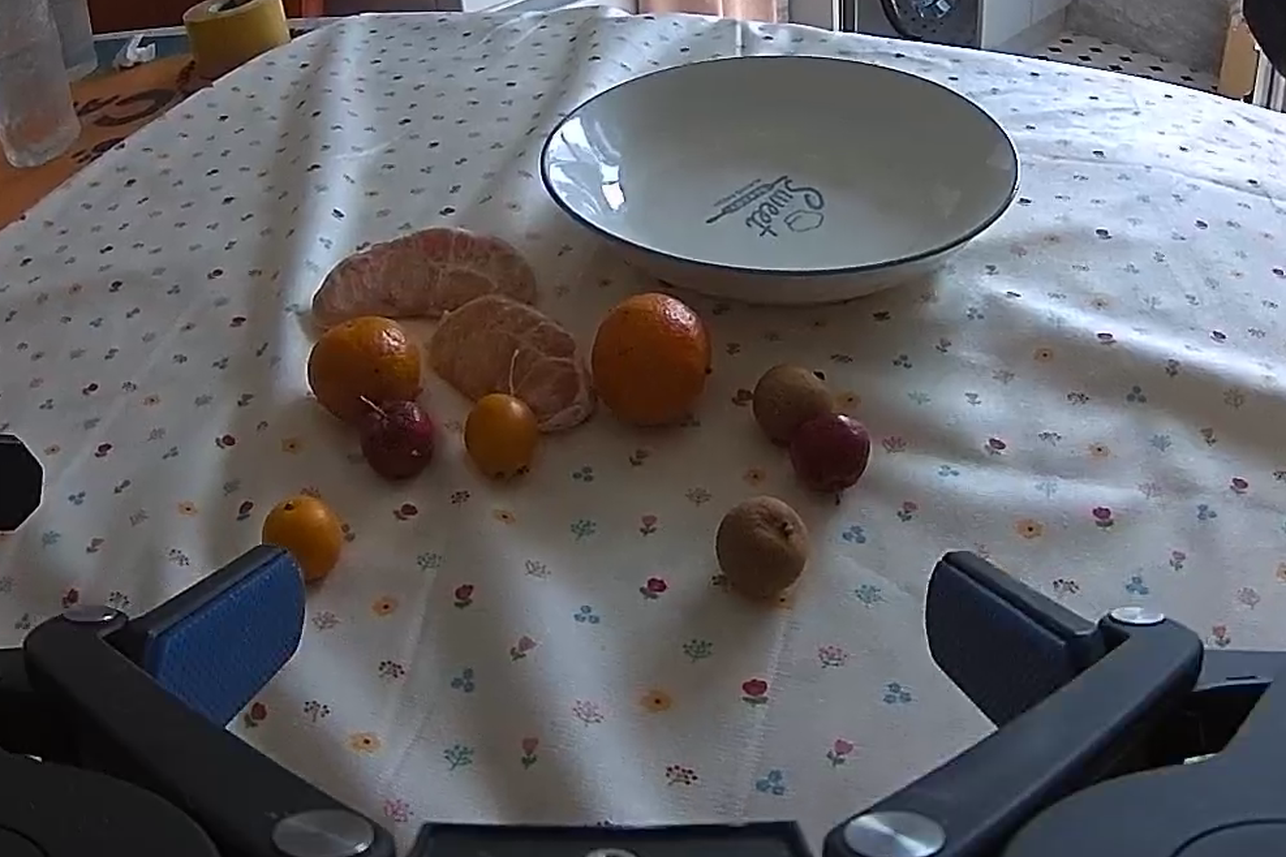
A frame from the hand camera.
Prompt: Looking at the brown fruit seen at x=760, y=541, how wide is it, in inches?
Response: 1.0

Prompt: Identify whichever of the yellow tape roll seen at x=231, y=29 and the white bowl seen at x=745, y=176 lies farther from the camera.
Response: yellow tape roll

